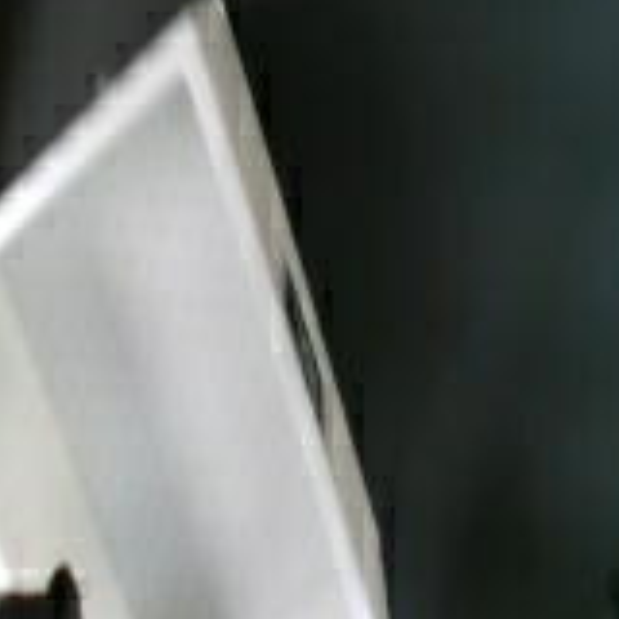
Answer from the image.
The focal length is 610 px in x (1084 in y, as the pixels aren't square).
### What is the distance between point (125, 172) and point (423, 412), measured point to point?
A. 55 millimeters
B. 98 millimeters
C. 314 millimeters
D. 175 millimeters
B

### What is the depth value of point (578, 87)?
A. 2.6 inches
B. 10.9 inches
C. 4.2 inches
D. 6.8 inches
D

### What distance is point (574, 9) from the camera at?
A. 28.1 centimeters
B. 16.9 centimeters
B

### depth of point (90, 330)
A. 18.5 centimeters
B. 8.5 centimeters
A

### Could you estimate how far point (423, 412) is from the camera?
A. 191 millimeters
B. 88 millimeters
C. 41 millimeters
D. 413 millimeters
A

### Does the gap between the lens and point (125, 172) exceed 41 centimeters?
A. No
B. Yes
A

